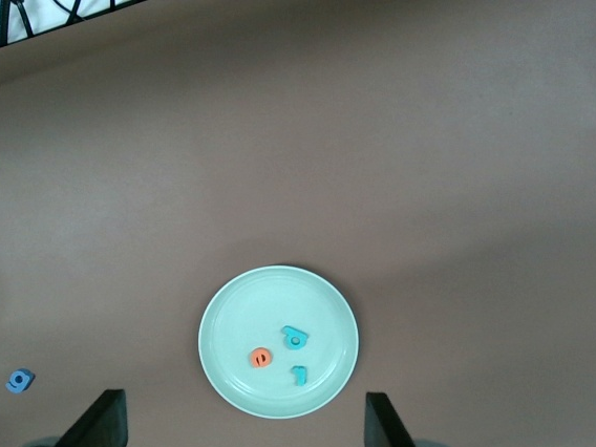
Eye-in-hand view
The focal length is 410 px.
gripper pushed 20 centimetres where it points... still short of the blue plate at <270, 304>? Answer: yes
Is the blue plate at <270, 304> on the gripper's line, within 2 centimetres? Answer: no
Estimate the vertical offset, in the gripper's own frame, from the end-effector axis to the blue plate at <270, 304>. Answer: 4.6 centimetres down
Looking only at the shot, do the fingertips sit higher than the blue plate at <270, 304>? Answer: no
